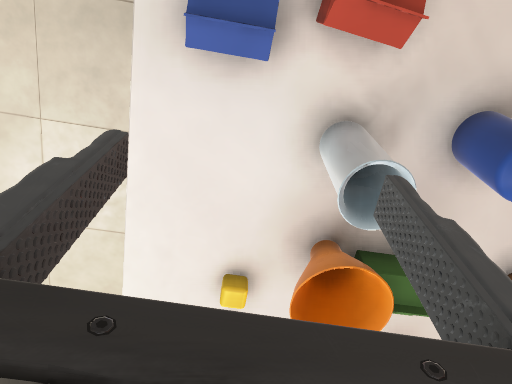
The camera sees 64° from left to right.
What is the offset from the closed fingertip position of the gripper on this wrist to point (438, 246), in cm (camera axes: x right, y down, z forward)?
(6.5, 2.8, -6.2)

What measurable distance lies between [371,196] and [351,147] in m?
0.057

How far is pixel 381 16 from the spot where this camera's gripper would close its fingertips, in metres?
0.239

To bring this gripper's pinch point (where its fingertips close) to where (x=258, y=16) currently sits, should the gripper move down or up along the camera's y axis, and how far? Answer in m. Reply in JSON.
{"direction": "up", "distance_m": 0.145}

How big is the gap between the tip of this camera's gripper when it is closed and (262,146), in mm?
271

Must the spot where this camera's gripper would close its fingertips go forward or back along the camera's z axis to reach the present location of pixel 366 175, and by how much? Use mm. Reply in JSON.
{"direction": "forward", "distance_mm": 237}

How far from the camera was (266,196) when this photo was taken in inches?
19.84

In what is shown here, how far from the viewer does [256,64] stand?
43.6 cm

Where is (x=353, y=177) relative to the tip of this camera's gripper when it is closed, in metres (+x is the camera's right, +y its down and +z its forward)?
(0.108, -0.008, 0.247)

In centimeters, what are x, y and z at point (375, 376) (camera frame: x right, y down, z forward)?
(2.0, 3.1, 6.9)

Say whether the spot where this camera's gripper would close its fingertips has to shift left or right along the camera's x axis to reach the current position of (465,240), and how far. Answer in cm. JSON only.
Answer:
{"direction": "right", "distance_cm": 7.6}

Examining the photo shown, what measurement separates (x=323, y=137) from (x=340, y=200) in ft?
0.408

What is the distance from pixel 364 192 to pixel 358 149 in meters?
0.060

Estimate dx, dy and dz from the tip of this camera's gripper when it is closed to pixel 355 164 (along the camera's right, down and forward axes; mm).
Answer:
(86, -15, 147)

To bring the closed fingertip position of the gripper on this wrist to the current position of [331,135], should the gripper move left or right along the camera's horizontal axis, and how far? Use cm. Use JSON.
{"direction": "right", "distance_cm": 8.1}

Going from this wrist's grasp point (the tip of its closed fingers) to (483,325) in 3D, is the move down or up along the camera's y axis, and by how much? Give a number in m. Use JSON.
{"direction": "down", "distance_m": 0.046}

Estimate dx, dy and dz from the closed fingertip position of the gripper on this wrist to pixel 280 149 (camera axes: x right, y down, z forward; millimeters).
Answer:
(29, -41, 270)

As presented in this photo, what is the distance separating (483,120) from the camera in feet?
1.438

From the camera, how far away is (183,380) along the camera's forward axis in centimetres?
6.2

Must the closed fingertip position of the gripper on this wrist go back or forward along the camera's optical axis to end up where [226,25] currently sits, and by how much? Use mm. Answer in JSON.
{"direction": "forward", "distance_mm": 151}
